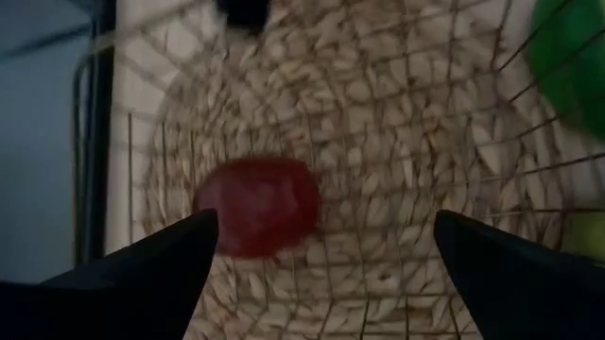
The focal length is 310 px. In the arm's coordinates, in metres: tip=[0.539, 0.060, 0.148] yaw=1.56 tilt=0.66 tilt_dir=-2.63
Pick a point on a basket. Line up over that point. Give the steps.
Basket: pixel (379, 89)
Going straight down, the gripper lands at: (385, 232)
Offset right in the image ≈ 0.004 m
Offset up in the image ≈ 0.115 m
Image right, in the arm's axes = (cos(yaw), sin(yaw)) = (cos(1.56), sin(1.56)) = (0.011, 1.000)
Image up, in the arm's axes = (-sin(yaw), cos(yaw)) = (-1.000, 0.011)
Move = offset right × image right + offset up × image up = 0.004 × (0.011, 1.000) + 0.115 × (-1.000, 0.011) = (-0.115, 0.005) m
Goal = tip + move = (0.539, 0.060) + (-0.115, 0.005) = (0.424, 0.065) m
Distance to move = √((-0.115)² + 0.005²) = 0.115 m
Already lined up (within 0.02 m)? 0.115 ≥ 0.02, so no
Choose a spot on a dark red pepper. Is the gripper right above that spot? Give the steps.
Dark red pepper: pixel (261, 192)
Going straight down, the gripper lands at: (385, 232)
Offset right in the image ≈ -0.072 m
Offset up in the image ≈ 0.027 m
Image right, in the arm's axes = (cos(yaw), sin(yaw)) = (cos(1.56), sin(1.56)) = (0.011, 1.000)
Image up, in the arm's axes = (-sin(yaw), cos(yaw)) = (-1.000, 0.011)
Move = offset right × image right + offset up × image up = -0.072 × (0.011, 1.000) + 0.027 × (-1.000, 0.011) = (-0.028, -0.072) m
Goal = tip + move = (0.539, 0.060) + (-0.028, -0.072) = (0.511, -0.012) m
Distance to move = √((-0.028)² + (-0.072)²) = 0.077 m
Lined up (within 0.02 m)? 0.077 ≥ 0.02, so no
